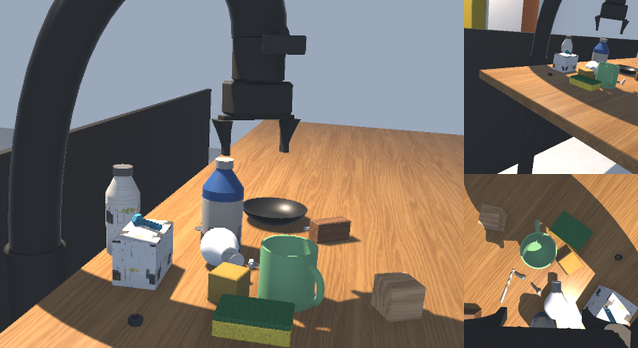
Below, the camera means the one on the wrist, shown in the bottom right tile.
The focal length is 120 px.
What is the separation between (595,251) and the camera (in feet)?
1.080

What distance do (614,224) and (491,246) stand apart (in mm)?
341

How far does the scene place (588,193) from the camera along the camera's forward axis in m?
0.332

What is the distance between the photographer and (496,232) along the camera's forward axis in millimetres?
317

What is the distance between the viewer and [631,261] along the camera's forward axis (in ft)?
1.094

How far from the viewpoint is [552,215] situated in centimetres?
32.6

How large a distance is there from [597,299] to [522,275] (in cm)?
19.5

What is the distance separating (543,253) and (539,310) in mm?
153

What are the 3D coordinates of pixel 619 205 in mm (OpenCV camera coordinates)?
(185, -149, 335)

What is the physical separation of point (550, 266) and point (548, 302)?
0.305ft

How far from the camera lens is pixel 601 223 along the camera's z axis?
0.332 m

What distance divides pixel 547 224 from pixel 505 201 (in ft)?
0.429

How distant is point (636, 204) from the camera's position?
337mm

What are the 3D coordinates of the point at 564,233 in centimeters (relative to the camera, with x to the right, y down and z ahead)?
(3.3, -6.9, 29.8)

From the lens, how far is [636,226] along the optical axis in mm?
336

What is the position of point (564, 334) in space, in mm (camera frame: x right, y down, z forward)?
(8, 43, 71)

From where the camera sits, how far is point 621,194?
13.23 inches
